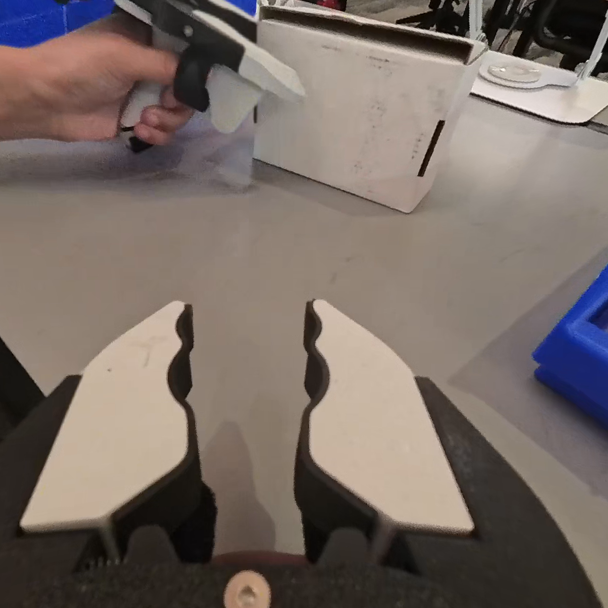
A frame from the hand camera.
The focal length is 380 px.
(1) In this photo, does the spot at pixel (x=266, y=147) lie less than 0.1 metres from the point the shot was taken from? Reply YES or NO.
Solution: NO
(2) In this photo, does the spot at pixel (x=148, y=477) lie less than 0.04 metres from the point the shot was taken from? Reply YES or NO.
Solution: NO
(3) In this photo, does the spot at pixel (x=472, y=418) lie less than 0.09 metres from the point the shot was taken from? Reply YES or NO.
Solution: NO
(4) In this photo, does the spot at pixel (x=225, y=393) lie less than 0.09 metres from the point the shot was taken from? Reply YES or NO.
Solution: NO
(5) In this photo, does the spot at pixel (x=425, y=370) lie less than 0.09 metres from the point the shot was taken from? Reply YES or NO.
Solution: NO
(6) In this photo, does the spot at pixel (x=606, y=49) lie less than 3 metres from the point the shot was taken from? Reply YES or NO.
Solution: YES
